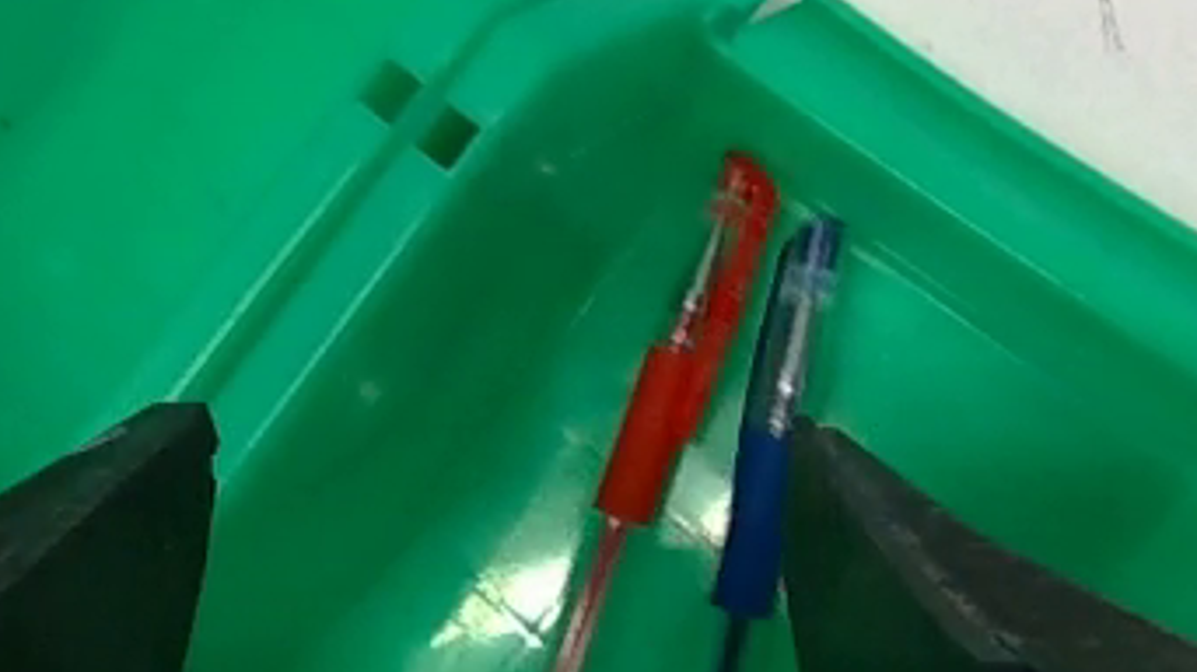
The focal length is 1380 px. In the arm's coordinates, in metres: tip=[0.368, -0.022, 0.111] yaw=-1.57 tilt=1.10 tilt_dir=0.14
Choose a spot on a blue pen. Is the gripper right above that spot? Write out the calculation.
Blue pen: pixel (747, 572)
Where the gripper would land: (634, 495)
Offset right in the image: about 0.018 m
Offset up in the image: about -0.013 m
Image right, in the arm's axes = (cos(yaw), sin(yaw)) = (cos(-1.57), sin(-1.57)) = (0.001, -1.000)
Image up, in the arm's axes = (-sin(yaw), cos(yaw)) = (1.000, 0.001)
Move = offset right * image right + offset up * image up = 0.018 * (0.001, -1.000) + (-0.013) * (1.000, 0.001) = (-0.013, -0.018) m
Goal = tip + move = (0.368, -0.022) + (-0.013, -0.018) = (0.355, -0.040) m
Length of the move = sqrt((-0.013)^2 + (-0.018)^2) = 0.022 m
Lined up (within 0.02 m)? 0.022 >= 0.02, so no
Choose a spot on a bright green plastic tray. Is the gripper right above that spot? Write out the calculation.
Bright green plastic tray: pixel (141, 36)
Where the gripper would land: (634, 495)
Offset right in the image: about -0.102 m
Offset up in the image: about 0.092 m
Image right, in the arm's axes = (cos(yaw), sin(yaw)) = (cos(-1.57), sin(-1.57)) = (0.001, -1.000)
Image up, in the arm's axes = (-sin(yaw), cos(yaw)) = (1.000, 0.001)
Move = offset right * image right + offset up * image up = -0.102 * (0.001, -1.000) + 0.092 * (1.000, 0.001) = (0.092, 0.102) m
Goal = tip + move = (0.368, -0.022) + (0.092, 0.102) = (0.460, 0.080) m
Length of the move = sqrt(0.092^2 + 0.102^2) = 0.137 m
Lined up (within 0.02 m)? 0.137 >= 0.02, so no
